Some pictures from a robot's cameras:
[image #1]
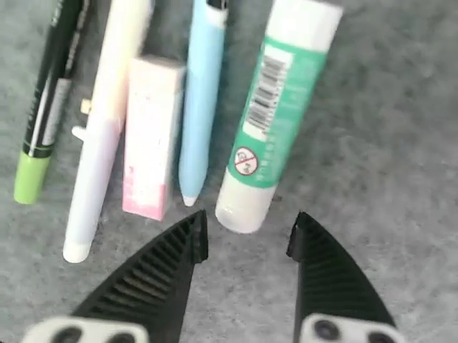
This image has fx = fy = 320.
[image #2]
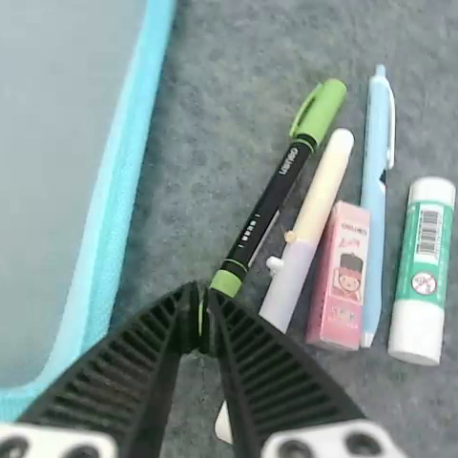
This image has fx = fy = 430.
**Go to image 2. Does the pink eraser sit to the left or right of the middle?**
Right.

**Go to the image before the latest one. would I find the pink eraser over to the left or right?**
Left.

